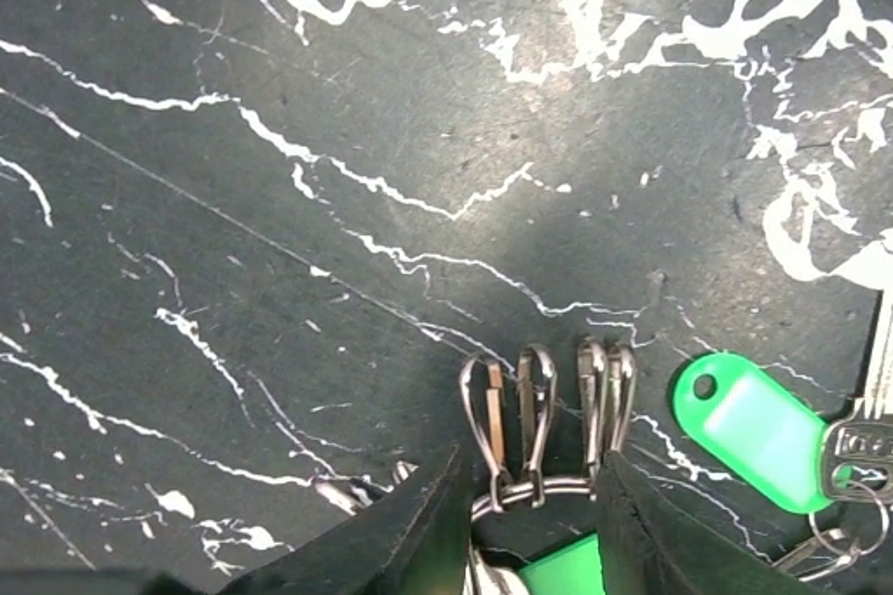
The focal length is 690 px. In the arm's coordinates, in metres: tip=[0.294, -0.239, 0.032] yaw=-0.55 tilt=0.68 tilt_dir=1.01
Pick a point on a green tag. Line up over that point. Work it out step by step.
Green tag: at (747, 421)
Where the gripper would land: (527, 444)
Gap right in the image ≈ 0.051 m
Gap up in the image ≈ 0.007 m
Image right, in the arm's axes = (cos(yaw), sin(yaw)) = (cos(-0.55), sin(-0.55)) = (0.853, -0.523)
Image up, in the arm's axes = (-sin(yaw), cos(yaw)) = (0.523, 0.853)
Move = gap right · image right + gap up · image up = 0.051 · (0.853, -0.523) + 0.007 · (0.523, 0.853) = (0.047, -0.021) m
New position = tip + move = (0.294, -0.239) + (0.047, -0.021) = (0.341, -0.260) m
Length of the move = √(0.047² + (-0.021)²) = 0.051 m
Lined up before the move (within 0.02 m)? 0.051 ≥ 0.02, so no
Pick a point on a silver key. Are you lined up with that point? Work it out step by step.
Silver key: at (871, 440)
Where the gripper would land: (527, 444)
Gap right in the image ≈ 0.081 m
Gap up in the image ≈ 0.002 m
Image right, in the arm's axes = (cos(yaw), sin(yaw)) = (cos(-0.55), sin(-0.55)) = (0.853, -0.523)
Image up, in the arm's axes = (-sin(yaw), cos(yaw)) = (0.523, 0.853)
Move = gap right · image right + gap up · image up = 0.081 · (0.853, -0.523) + 0.002 · (0.523, 0.853) = (0.070, -0.041) m
New position = tip + move = (0.294, -0.239) + (0.070, -0.041) = (0.364, -0.280) m
Length of the move = √(0.070² + (-0.041)²) = 0.081 m
Lined up (within 0.02 m)? 0.081 ≥ 0.02, so no
